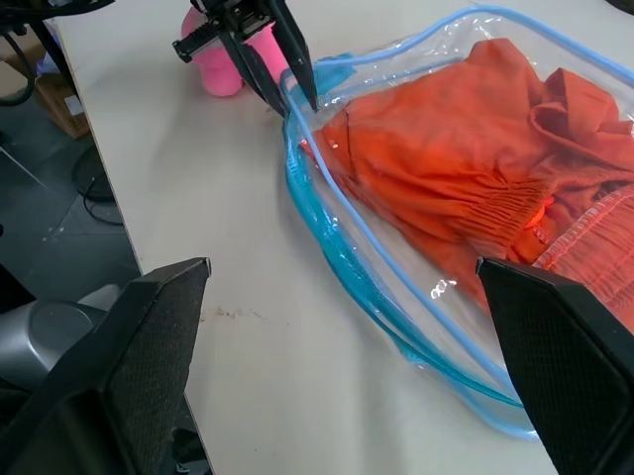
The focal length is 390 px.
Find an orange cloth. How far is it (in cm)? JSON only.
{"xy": [482, 158], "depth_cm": 22.3}
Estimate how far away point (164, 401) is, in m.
0.07
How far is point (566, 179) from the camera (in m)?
0.20
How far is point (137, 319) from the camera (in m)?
0.07
